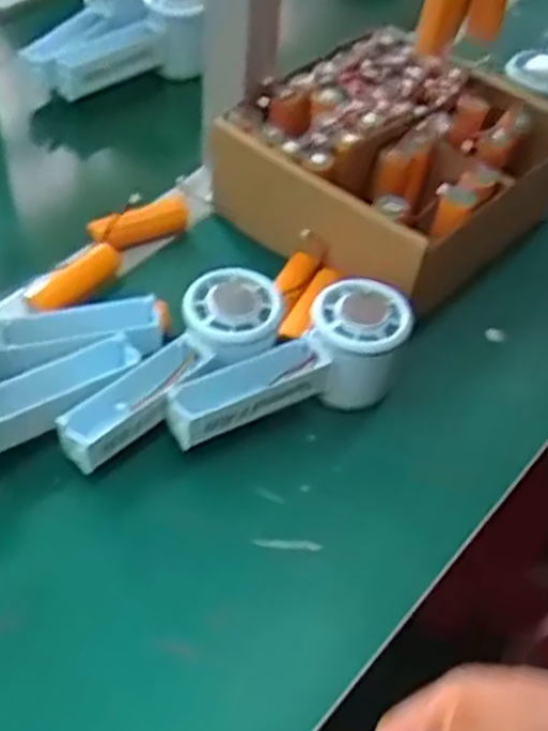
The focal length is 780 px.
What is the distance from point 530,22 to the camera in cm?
87.8

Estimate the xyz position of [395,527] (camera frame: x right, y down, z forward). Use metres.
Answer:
(0.070, 0.095, 0.450)

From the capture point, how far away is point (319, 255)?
567 mm

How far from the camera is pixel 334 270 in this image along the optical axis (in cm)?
56.2

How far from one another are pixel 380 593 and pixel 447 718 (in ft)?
0.34

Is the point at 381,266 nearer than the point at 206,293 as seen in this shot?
No

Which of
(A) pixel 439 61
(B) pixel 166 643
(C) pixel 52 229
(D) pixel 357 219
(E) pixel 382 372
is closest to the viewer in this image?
(B) pixel 166 643

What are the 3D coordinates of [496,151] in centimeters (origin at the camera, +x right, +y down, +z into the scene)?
(14.7, -13.7, 57.5)

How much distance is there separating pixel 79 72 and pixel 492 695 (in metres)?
0.59

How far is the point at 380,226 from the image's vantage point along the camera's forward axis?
1.691ft

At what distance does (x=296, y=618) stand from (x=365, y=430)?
0.13 m

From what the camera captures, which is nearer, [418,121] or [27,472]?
[27,472]

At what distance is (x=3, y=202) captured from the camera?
3.231ft

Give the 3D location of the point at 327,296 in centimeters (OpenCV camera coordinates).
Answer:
(3.1, -3.7, 48.4)

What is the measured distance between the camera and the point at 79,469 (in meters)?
0.44

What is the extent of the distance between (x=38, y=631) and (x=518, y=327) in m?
0.38

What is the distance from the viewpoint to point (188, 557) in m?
0.42

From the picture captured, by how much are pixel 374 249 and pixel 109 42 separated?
1.105 feet

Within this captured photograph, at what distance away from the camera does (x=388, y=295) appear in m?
0.49

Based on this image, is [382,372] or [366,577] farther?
[382,372]

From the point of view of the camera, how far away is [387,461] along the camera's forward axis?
47.3 centimetres

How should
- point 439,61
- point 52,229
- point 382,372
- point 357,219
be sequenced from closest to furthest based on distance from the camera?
point 382,372, point 357,219, point 439,61, point 52,229

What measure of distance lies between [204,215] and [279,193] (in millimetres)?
85
